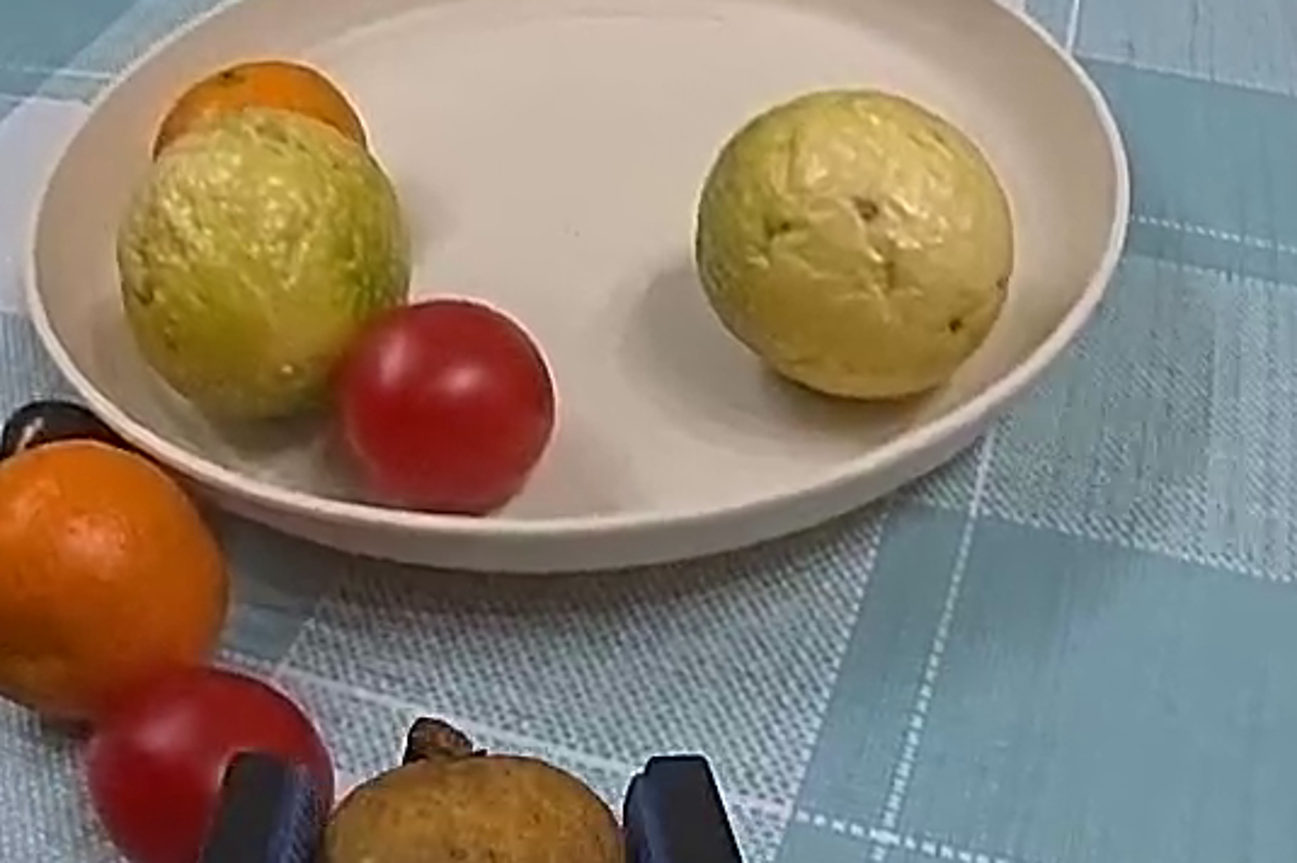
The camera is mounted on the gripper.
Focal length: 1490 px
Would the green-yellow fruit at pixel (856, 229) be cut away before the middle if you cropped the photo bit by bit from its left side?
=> no
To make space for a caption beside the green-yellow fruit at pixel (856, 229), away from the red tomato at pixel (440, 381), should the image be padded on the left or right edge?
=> right
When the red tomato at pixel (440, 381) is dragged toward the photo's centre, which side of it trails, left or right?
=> left
